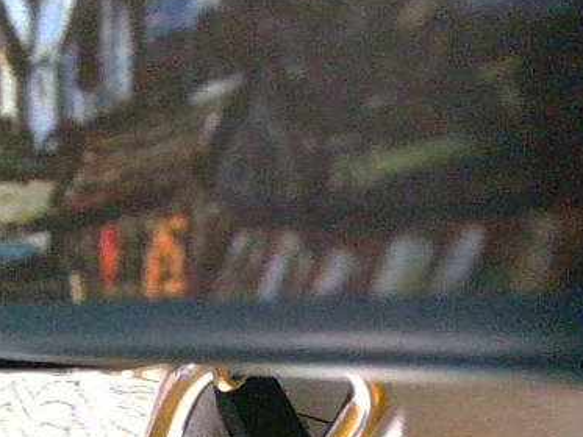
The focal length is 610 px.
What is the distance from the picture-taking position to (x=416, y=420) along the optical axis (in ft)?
0.309

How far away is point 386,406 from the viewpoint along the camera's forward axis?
0.314 feet

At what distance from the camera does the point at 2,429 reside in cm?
14.9

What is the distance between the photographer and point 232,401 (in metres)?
0.088

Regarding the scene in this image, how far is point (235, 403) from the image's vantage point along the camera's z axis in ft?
0.289

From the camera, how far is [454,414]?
0.091 meters

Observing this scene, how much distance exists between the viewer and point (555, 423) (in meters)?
0.084

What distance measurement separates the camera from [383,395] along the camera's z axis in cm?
9.6
